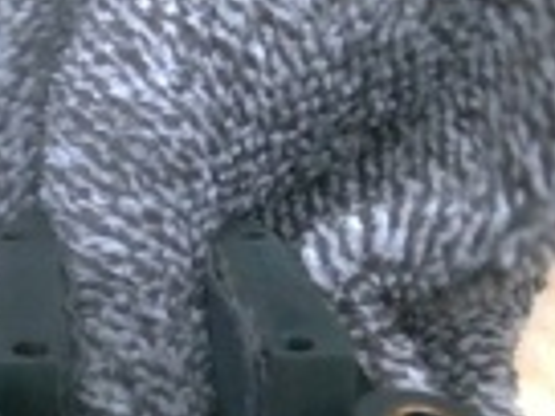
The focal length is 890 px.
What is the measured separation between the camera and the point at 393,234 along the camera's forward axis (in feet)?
0.311

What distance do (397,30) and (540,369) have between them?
57 mm

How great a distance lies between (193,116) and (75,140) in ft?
0.038

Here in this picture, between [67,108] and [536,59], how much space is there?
0.045m

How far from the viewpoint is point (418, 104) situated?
0.095 metres

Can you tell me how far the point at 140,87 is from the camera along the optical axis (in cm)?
8.5

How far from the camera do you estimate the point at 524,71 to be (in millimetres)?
93

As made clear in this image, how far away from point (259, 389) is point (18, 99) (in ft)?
0.129

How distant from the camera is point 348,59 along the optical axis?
0.299 ft

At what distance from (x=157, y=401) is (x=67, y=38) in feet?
0.125

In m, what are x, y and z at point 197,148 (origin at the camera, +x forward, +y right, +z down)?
(0.086, -0.008, -0.006)

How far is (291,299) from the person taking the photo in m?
0.079

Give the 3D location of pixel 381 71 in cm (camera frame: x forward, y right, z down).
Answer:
(9.3, 1.0, -1.3)

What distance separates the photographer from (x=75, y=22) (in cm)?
9.1

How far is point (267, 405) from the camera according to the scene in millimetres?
72

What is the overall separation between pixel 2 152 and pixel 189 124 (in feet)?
0.064

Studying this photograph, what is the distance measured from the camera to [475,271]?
0.096 meters

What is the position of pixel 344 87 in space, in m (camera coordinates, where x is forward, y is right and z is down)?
(0.091, 0.006, -0.012)
